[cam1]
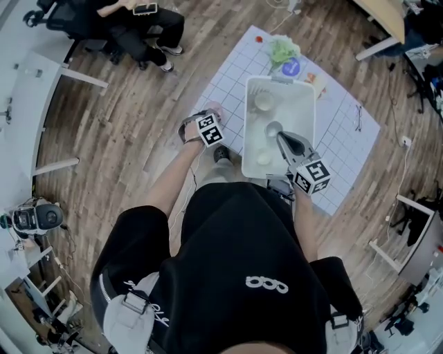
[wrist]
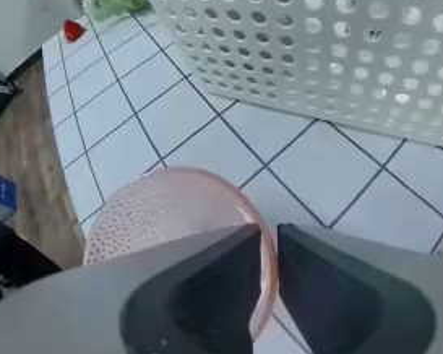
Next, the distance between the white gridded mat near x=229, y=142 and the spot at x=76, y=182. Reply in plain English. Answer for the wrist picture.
It's about 16.1 cm.
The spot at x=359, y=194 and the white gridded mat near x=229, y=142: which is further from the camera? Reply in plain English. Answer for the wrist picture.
Farther: the white gridded mat near x=229, y=142
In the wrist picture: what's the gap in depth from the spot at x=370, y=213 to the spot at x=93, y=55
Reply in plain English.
Around 15.0 cm, I think.
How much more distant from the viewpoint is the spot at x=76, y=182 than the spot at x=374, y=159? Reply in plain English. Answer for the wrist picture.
Close to 6.8 cm.
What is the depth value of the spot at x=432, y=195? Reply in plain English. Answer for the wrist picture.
Maybe 15.2 cm.
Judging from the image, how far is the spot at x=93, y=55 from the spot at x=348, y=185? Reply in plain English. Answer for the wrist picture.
I get 36.7 cm.
